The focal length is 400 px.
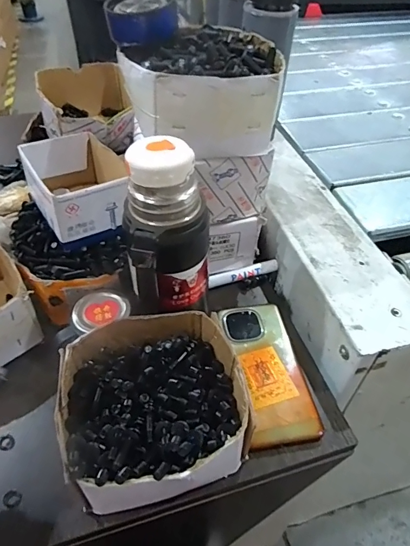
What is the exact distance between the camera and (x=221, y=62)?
367mm

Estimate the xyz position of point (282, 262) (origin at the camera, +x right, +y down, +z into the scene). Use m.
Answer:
(0.100, -0.013, 0.522)

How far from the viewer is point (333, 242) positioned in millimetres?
490

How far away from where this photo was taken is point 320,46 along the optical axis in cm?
99.4

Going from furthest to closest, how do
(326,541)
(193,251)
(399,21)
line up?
1. (399,21)
2. (326,541)
3. (193,251)

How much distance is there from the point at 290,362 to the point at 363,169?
362 millimetres

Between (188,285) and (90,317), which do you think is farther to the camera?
(90,317)

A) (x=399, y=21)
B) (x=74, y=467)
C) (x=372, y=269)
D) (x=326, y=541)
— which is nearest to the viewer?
(x=74, y=467)

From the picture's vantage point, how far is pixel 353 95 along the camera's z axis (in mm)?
801

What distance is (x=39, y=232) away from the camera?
1.528ft

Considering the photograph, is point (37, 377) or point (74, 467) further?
point (37, 377)

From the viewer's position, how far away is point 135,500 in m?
0.342

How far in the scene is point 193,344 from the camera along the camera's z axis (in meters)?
0.392

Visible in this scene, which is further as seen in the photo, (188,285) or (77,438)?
(188,285)

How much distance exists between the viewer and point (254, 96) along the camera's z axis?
0.377 m

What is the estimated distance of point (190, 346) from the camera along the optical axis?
0.390m

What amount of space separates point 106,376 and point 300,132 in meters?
0.532

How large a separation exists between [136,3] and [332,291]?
1.153 feet

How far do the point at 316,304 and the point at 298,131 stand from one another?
375 millimetres

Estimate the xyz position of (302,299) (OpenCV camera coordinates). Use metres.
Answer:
(0.116, 0.032, 0.479)

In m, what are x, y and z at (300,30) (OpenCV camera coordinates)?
(0.255, -0.646, 1.075)

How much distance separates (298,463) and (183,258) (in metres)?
0.218

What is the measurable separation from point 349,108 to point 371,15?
0.656m
